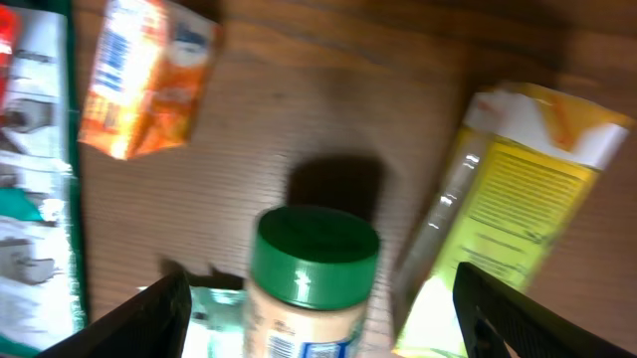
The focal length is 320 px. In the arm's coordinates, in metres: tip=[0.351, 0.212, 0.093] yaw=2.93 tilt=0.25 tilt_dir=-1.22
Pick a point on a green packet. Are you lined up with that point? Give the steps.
Green packet: at (43, 297)
Where the gripper would land: (339, 198)
Error right in the image ≈ -0.210 m
Error up in the image ≈ -0.080 m
Image right, in the arm's axes = (cos(yaw), sin(yaw)) = (cos(2.93), sin(2.93)) = (-0.978, 0.210)
Image up, in the arm's axes = (-sin(yaw), cos(yaw)) = (-0.210, -0.978)
Move = error right × image right + error up × image up = -0.210 × (-0.978, 0.210) + (-0.080) × (-0.210, -0.978) = (0.222, 0.034) m
Goal = tip + move = (0.351, 0.212) + (0.222, 0.034) = (0.573, 0.246) m
Length of the move = √(0.222² + 0.034²) = 0.225 m
Lined up (within 0.02 m)? 0.225 ≥ 0.02, so no
